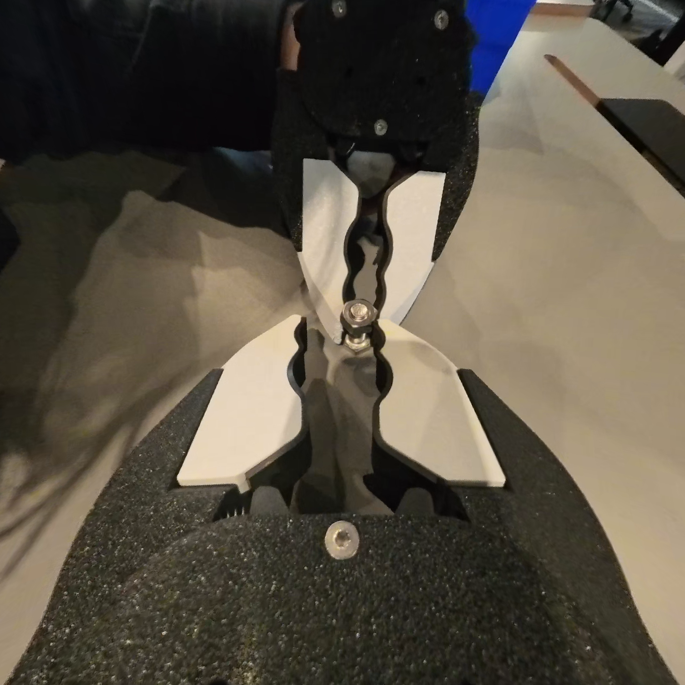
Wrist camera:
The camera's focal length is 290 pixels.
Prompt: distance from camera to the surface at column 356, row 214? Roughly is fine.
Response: About 0.14 m.

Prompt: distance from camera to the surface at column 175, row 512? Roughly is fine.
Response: About 0.06 m.

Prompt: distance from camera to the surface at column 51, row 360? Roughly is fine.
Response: About 0.15 m.

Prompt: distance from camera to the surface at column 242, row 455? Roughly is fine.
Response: About 0.07 m.

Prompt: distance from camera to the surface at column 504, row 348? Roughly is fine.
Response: About 0.18 m.

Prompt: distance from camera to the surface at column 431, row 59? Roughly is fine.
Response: About 0.12 m.

